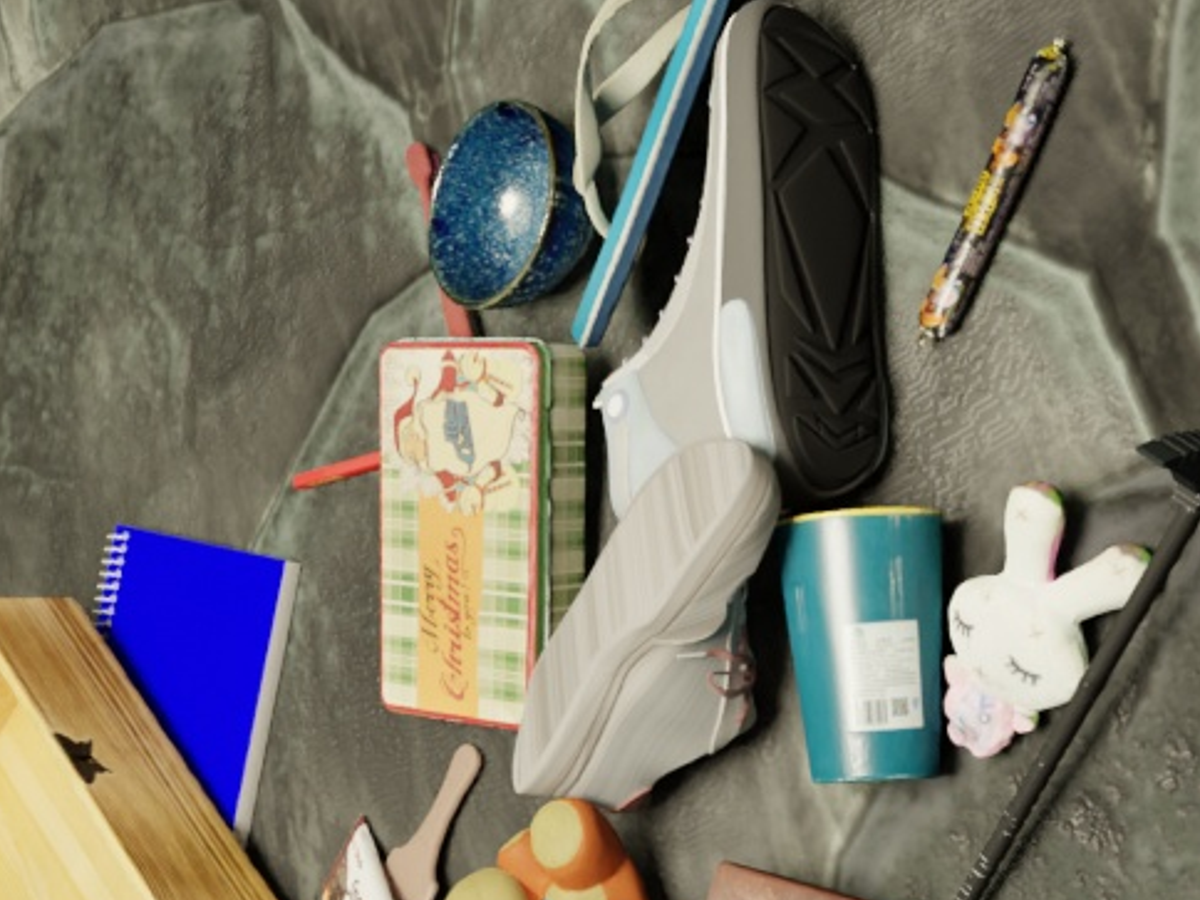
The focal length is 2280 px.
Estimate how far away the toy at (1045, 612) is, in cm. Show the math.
Edges: (1065, 523), (946, 729)
Physical size across the line of sight ≈ 10.5 cm
Apparent size = sqrt((1065 - 946)^2 + (729 - 523)^2) = 238 px
Depth = focal length * physical size / apparent size = 2280 * 10.5 / 238 = 100.6 cm
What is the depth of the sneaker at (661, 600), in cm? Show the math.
Edges: (680, 452), (626, 808)
Physical size across the line of sight ≈ 17.2 cm
Apparent size = sqrt((680 - 626)^2 + (808 - 452)^2) = 360 px
Depth = focal length * physical size / apparent size = 2280 * 17.2 / 360 = 108.9 cm
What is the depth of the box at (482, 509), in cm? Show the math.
Edges: (495, 336), (492, 728)
Physical size across the line of sight ≈ 20.9 cm
Apparent size = sqrt((495 - 492)^2 + (728 - 336)^2) = 392 px
Depth = focal length * physical size / apparent size = 2280 * 20.9 / 392 = 121.6 cm
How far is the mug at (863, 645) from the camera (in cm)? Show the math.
Edges: (861, 507), (870, 783)
Physical size across the line of sight ≈ 12.7 cm
Apparent size = sqrt((870 - 861)^2 + (783 - 507)^2) = 276 px
Depth = focal length * physical size / apparent size = 2280 * 12.7 / 276 = 104.9 cm
